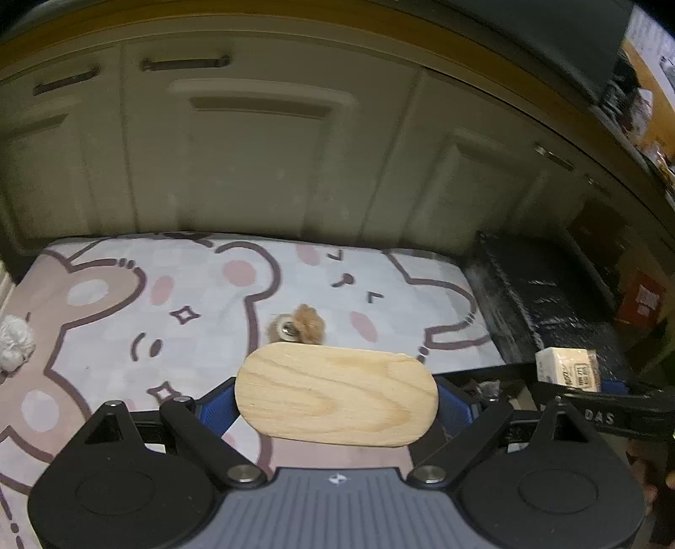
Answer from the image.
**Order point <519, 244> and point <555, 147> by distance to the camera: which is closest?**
Point <555, 147>

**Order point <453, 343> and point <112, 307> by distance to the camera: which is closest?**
Point <112, 307>

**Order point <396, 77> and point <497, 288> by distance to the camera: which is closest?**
Point <396, 77>

